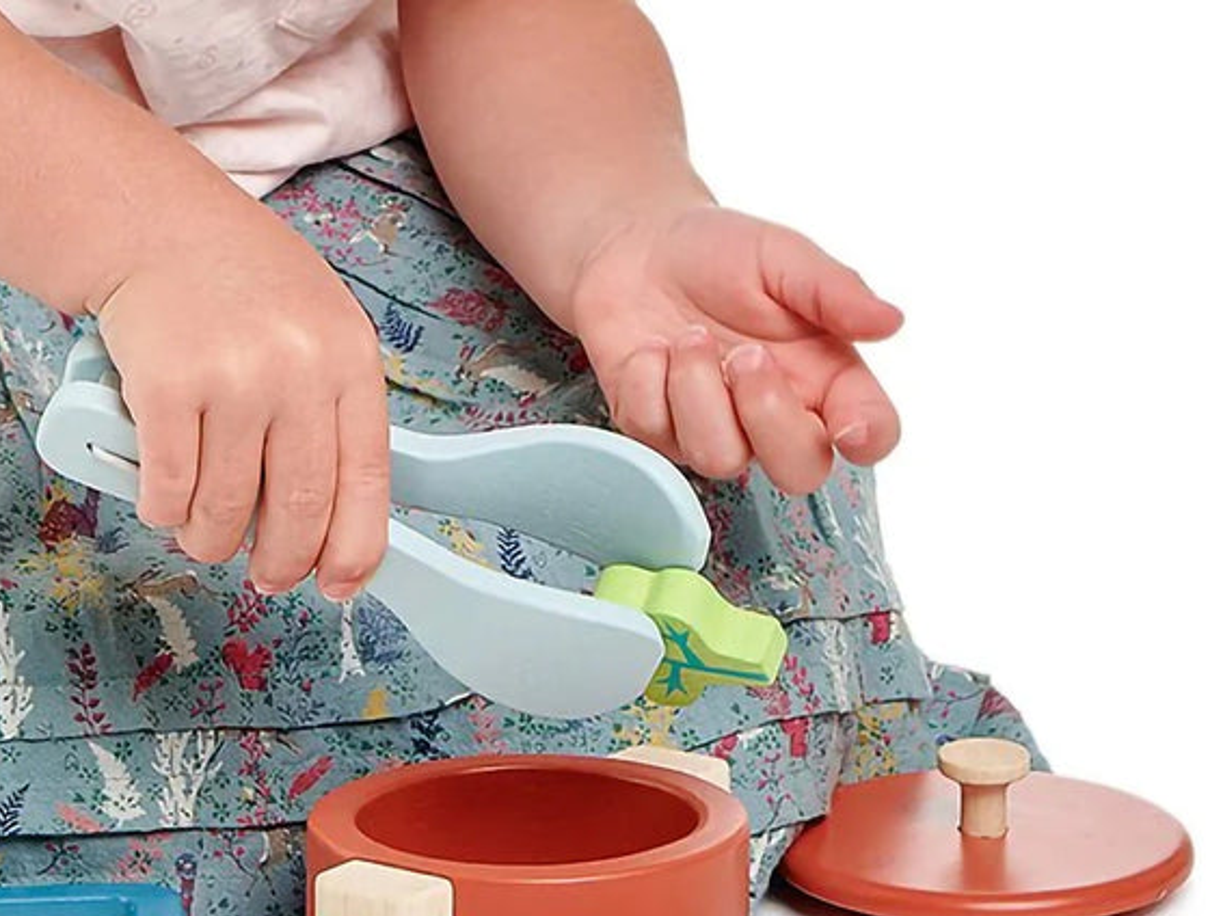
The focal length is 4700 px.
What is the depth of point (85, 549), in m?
1.10
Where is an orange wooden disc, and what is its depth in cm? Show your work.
Position in the image: (988, 876)
Edges: (785, 858), (1191, 854)
Size in the image = √((1191 - 785)² + (858 - 854)²) = 406 px
Actual size ≈ 10.0 cm
Distance from the camera = focal length · actual size / size in the image = 4700 · 10.0 / 406 = 115.8 cm
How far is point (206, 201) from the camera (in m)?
1.01
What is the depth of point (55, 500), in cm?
110.8
